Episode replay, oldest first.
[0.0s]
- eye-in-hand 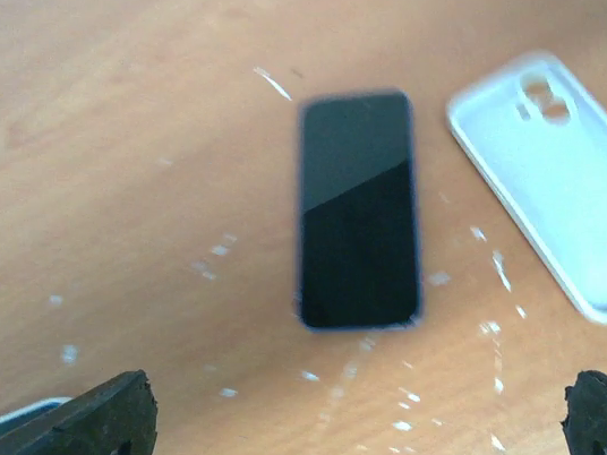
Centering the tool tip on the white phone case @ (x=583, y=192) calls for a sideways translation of 13 centimeters to the right.
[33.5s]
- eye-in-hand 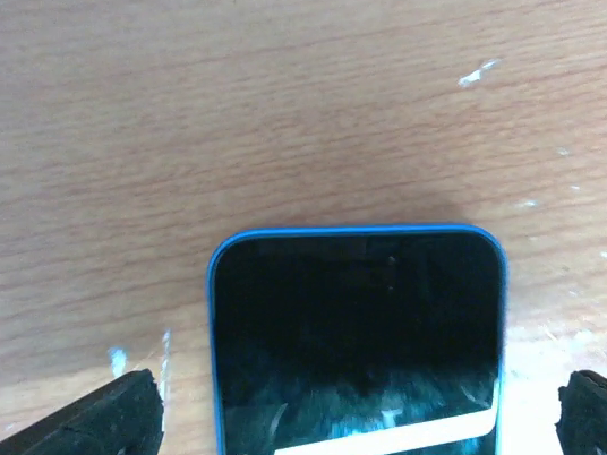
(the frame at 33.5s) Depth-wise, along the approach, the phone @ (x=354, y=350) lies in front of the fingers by 2 centimeters.
